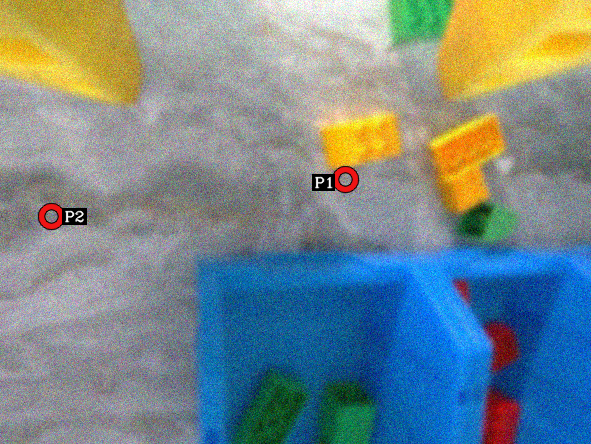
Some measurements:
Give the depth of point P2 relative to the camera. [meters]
0.231 m
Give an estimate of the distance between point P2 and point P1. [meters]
0.208 m
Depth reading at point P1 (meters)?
0.286 m
